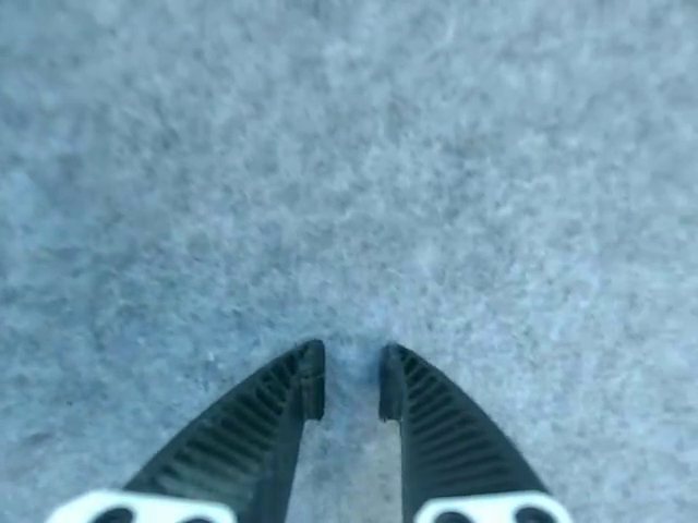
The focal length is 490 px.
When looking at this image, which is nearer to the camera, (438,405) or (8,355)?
(438,405)

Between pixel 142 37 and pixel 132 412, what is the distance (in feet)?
0.290

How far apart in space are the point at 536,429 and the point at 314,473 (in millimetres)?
56

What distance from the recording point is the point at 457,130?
0.369 feet

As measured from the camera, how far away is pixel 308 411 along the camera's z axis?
0.356 feet

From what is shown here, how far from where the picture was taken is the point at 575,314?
0.119 m

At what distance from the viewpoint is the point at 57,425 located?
0.402 ft

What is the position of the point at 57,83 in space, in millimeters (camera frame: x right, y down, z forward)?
(-69, -40, 111)

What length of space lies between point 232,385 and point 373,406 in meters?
0.035

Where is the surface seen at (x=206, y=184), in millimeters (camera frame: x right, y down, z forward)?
(-36, -18, 115)

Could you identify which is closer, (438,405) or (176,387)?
(438,405)

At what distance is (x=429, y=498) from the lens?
0.079 meters

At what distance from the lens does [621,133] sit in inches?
4.45

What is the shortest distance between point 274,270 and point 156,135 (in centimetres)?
4.1

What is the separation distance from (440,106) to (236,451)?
83 mm

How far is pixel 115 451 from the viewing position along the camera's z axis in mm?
123

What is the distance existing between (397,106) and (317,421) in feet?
0.256

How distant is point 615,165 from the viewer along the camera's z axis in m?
0.114

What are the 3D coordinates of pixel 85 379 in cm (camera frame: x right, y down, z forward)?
(-6.8, 2.9, 12.1)

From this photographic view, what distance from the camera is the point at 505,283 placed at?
4.62 inches
